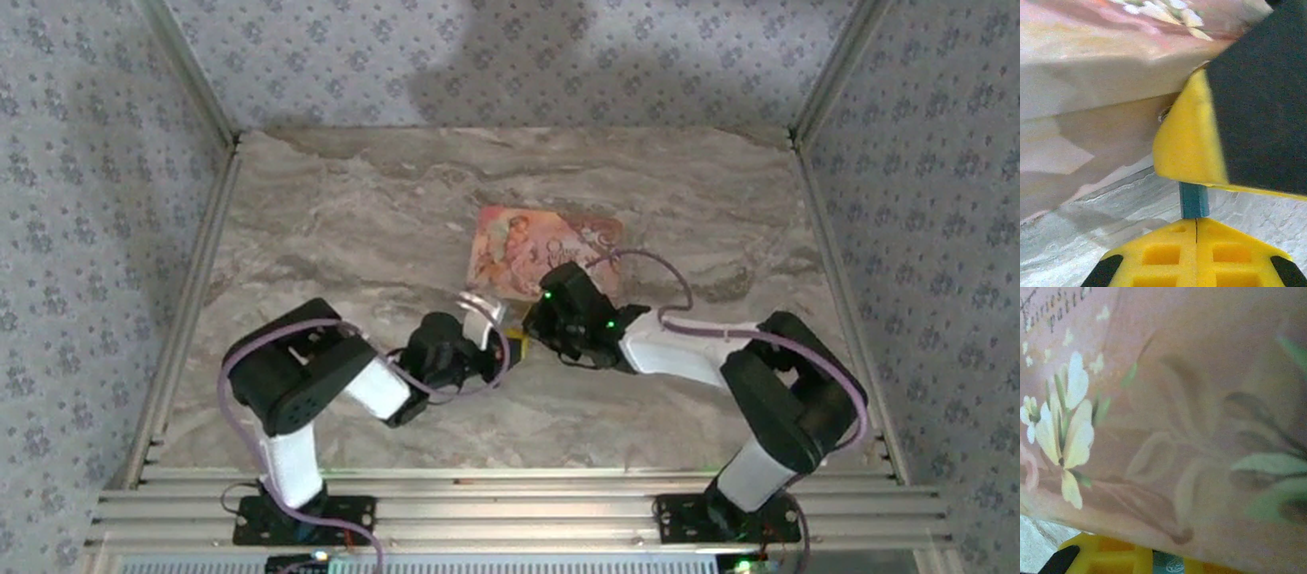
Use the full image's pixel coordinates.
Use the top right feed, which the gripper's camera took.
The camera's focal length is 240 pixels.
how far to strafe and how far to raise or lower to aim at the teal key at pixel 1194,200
0.1 cm left, 1.2 cm up
